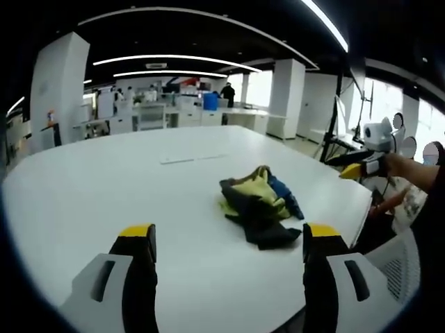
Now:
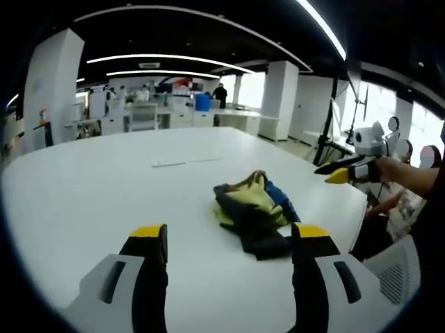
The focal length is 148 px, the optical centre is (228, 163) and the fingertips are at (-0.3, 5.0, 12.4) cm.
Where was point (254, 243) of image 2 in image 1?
[257, 233]
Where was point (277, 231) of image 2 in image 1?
[280, 223]
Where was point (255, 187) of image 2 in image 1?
[259, 181]
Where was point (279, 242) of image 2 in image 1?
[281, 233]
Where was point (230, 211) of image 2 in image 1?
[235, 203]
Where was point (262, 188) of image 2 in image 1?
[265, 181]
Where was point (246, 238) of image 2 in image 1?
[249, 229]
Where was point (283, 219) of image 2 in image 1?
[285, 212]
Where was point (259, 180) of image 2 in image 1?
[262, 174]
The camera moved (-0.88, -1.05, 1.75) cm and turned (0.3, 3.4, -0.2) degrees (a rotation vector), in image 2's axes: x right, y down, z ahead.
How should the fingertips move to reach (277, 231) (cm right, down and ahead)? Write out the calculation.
Same point in image 1: (280, 223)
Lens distortion: too large to triangulate
Depth by eye ≈ 27.9 cm
Right of the camera ≈ 10.5 cm
Down from the camera ≈ 14.5 cm
Offset = (right, down, depth) − fingertips = (10.5, 14.5, 27.9) − (-0.3, 5.0, 12.4) = (10.8, 9.5, 15.5) cm
If I closed now, would that point be between the fingertips? no
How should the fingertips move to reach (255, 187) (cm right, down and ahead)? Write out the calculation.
Same point in image 1: (259, 181)
Lens distortion: small
Without the rotation = (259, 181) rotated by (-0.3, -3.4, 0.2) degrees = (250, 182)
Shift in x = 250 − 255 = -5 px, too small to triangulate
Depth by eye ≈ 31.5 cm
Right of the camera ≈ 5.9 cm
Down from the camera ≈ 5.3 cm
Offset = (right, down, depth) − fingertips = (5.9, 5.3, 31.5) − (-0.3, 5.0, 12.4) = (6.2, 0.3, 19.1) cm
If I closed now, would that point be between the fingertips? no
